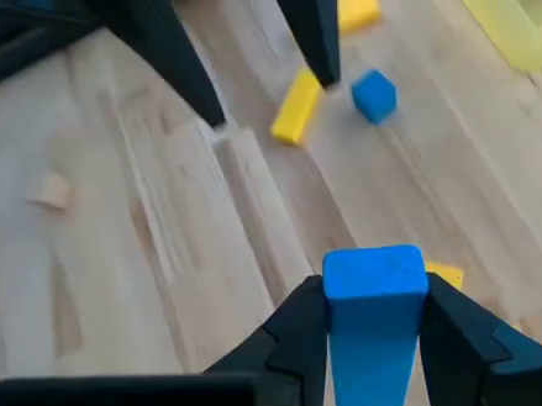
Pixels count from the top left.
- Hey, how would you shift the yellow bar at (295, 105) so it ends up where the blue cube at (374, 95) is? Use the camera's left/right, up/down and forward/back. Report lengths in metres. Positive means right and down and forward. Return JSON.
- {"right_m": 0.073, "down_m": -0.001, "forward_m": -0.028}
- To head to the yellow bar, should the blue bar block at (373, 323) move down or up in the image? Return JSON.
- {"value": "up"}
- If the blue cube at (374, 95) were pushed to the blue bar block at (373, 323), would it move closer to the viewer or farther from the viewer? Return JSON.
- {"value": "closer"}
- With the gripper camera view in mind, would the blue cube at (374, 95) be narrower than 0.023 m? Return JSON.
- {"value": false}
